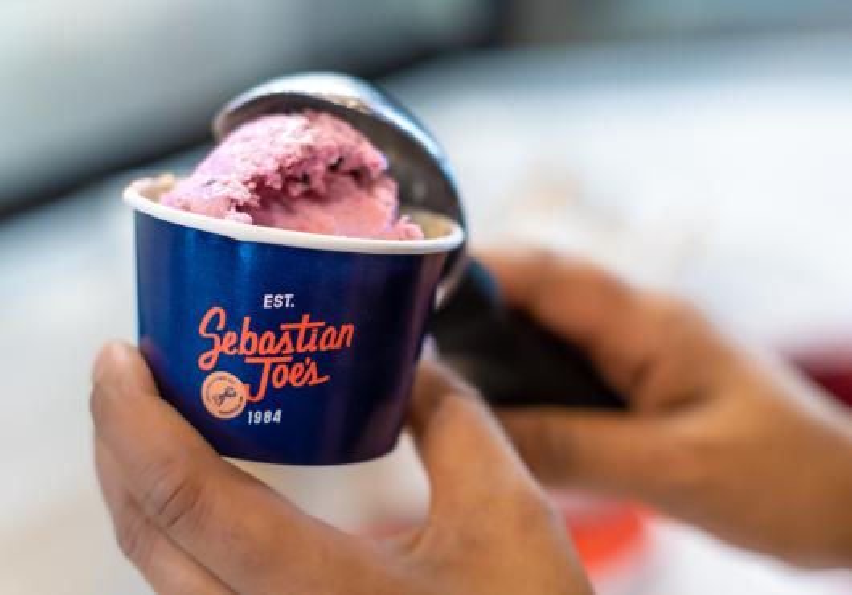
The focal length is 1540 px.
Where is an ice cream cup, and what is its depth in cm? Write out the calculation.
Location: (282, 328)
Endpoints: (140, 287), (413, 367)
Size in pixels = √((413 - 140)² + (367 - 287)²) = 284 px
Actual size ≈ 7.5 cm
Depth = focal length × actual size / size in pixels = 1540 × 7.5 / 284 = 40.7 cm
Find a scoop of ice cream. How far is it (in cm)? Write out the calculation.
Location: (296, 179)
Endpoints: (184, 179), (396, 192)
Size in pixels = √((396 - 184)² + (192 - 179)²) = 212 px
Actual size ≈ 5.8 cm
Depth = focal length × actual size / size in pixels = 1540 × 5.8 / 212 = 42.1 cm
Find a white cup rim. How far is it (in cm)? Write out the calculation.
Location: (293, 237)
Endpoints: (126, 201), (457, 246)
Size in pixels = √((457 - 126)² + (246 - 201)²) = 334 px
Actual size ≈ 8.6 cm
Depth = focal length × actual size / size in pixels = 1540 × 8.6 / 334 = 39.7 cm
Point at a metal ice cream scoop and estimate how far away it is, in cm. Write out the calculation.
Location: (465, 282)
Endpoints: (301, 73), (565, 404)
Size in pixels = √((565 - 301)² + (404 - 73)²) = 423 px
Actual size ≈ 14.4 cm
Depth = focal length × actual size / size in pixels = 1540 × 14.4 / 423 = 52.4 cm
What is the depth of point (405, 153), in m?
0.440
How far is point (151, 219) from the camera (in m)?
0.405
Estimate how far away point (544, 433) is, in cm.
54.6
